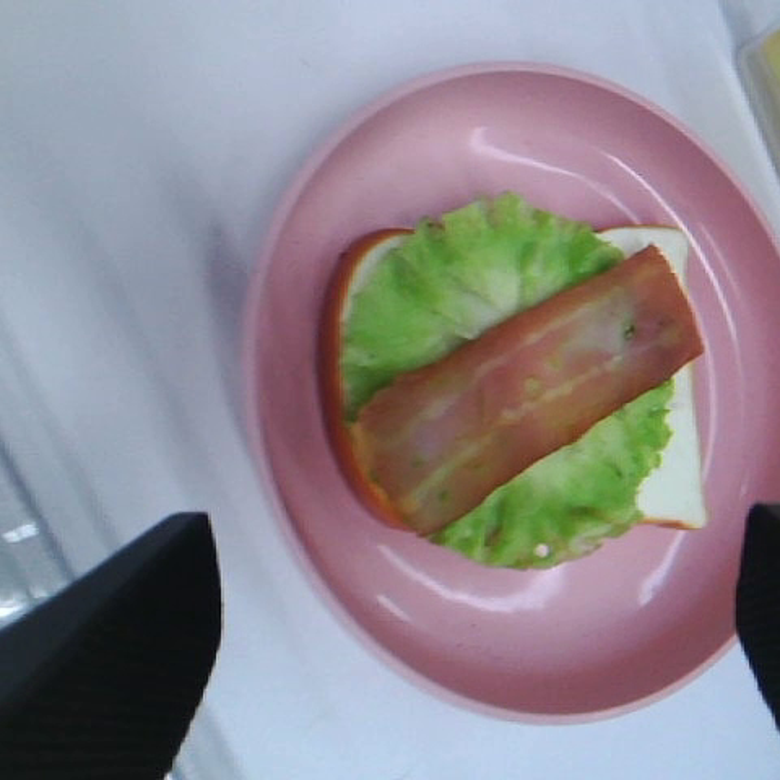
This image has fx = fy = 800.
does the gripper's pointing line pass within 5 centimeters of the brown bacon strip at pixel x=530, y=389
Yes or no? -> yes
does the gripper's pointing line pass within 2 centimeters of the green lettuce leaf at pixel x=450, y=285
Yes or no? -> yes
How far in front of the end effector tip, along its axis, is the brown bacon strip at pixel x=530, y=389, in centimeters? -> 12.6 centimeters
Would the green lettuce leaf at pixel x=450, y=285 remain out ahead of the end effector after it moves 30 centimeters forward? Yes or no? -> no
